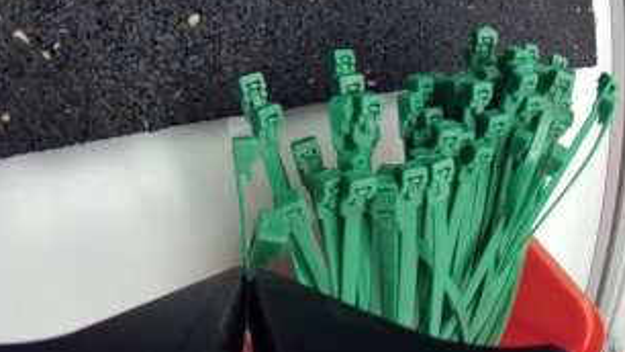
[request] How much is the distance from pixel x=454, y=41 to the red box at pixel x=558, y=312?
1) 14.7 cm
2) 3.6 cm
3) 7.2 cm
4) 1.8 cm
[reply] 1)
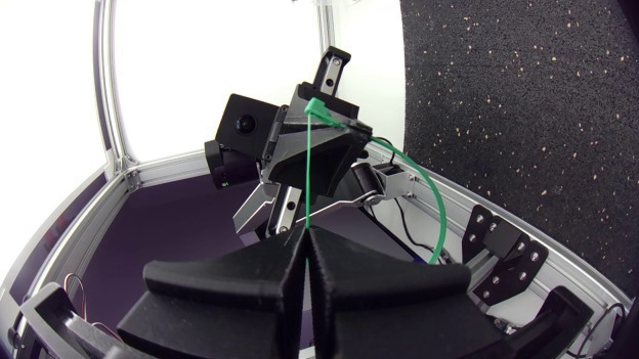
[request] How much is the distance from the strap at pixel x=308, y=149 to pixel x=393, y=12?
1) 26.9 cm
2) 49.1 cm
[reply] 2)
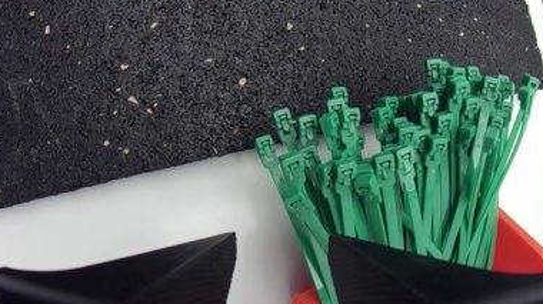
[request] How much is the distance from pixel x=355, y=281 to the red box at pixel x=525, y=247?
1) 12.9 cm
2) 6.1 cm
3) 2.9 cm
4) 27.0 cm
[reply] 1)
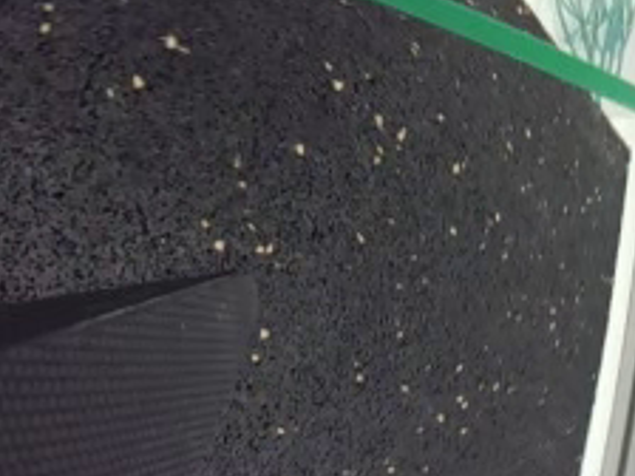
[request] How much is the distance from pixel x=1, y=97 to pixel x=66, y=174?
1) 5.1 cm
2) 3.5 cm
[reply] 2)
